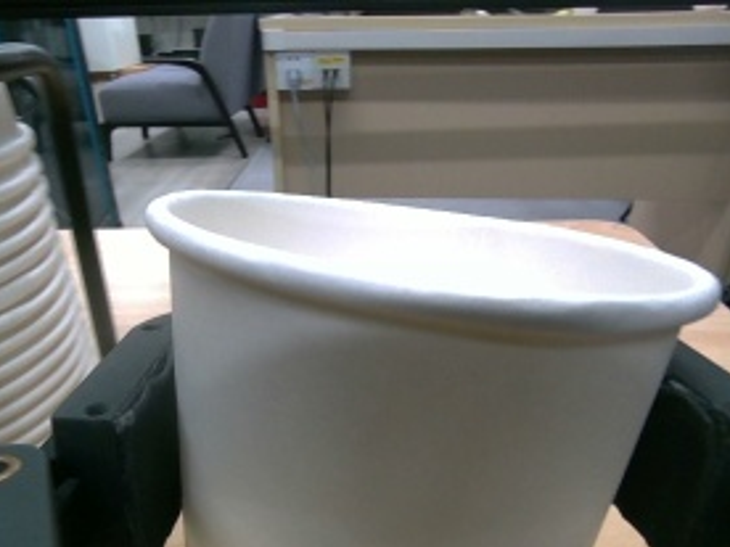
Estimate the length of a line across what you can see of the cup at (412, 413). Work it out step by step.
Actual size ≈ 5.4 cm
Edges: (181, 413), (644, 413)
Apparent size = 644 - 181 = 463 px
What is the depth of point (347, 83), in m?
1.336
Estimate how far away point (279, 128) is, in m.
1.397
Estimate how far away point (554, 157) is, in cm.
142.5
